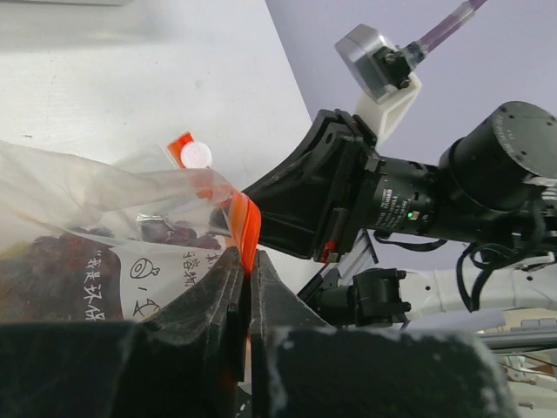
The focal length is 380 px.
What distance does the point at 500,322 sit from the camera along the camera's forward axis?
0.82 meters

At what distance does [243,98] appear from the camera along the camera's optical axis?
24.64 inches

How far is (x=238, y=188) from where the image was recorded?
549mm

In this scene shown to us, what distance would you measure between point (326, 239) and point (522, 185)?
123 mm

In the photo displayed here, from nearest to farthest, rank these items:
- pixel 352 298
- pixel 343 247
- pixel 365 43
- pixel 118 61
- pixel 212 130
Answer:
pixel 365 43 < pixel 343 247 < pixel 118 61 < pixel 212 130 < pixel 352 298

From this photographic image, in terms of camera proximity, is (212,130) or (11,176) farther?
(212,130)

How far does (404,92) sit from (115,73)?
33.0 centimetres

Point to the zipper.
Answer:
[243, 222]

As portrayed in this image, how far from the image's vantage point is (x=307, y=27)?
78.9cm

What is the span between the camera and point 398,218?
274 millimetres

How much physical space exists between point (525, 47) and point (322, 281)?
1.712ft

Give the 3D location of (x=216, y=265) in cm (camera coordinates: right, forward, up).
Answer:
(-2.0, 12.0, -1.8)

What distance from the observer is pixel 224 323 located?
0.08 metres

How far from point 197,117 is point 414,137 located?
0.46 metres

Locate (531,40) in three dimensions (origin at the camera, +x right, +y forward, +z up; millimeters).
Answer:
(419, 644, 280)

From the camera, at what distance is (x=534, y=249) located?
0.28 metres

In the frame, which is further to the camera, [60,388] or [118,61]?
[118,61]

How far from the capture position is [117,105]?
0.41m
